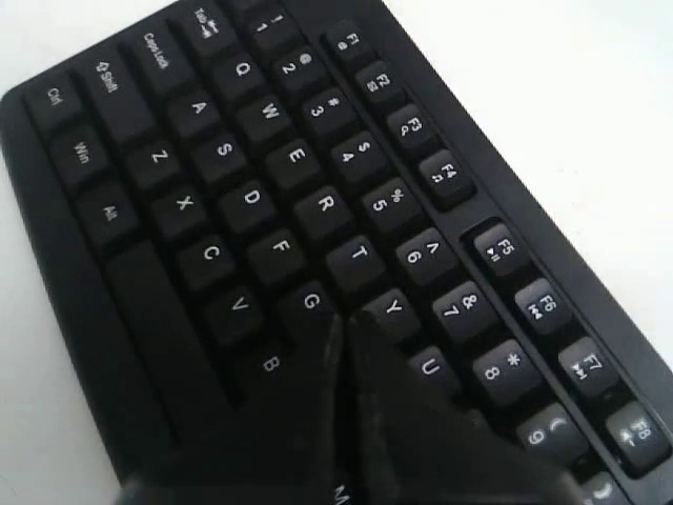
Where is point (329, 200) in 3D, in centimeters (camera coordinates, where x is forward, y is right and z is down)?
(15.9, -0.2, -0.9)

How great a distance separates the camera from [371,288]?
150 mm

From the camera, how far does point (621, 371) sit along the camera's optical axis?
5.50 inches

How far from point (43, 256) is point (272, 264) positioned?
0.076 m

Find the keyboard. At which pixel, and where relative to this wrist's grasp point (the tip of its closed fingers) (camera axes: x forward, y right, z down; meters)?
[252,200], offset (0.041, -0.027, -0.043)

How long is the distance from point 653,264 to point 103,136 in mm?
186

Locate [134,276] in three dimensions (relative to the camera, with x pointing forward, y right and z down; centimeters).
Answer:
(15.7, -6.1, 1.4)

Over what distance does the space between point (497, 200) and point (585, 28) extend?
93 millimetres

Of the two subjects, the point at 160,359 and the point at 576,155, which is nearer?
the point at 160,359

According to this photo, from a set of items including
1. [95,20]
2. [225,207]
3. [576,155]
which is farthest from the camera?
[95,20]

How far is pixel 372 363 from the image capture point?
9.0 cm

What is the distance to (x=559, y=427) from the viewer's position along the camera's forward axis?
13.5cm

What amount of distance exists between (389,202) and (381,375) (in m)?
0.079

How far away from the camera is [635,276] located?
0.170 m

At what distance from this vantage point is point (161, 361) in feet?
0.490

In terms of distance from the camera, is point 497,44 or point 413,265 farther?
point 497,44

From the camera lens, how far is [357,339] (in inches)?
3.94

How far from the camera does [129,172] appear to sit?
168mm
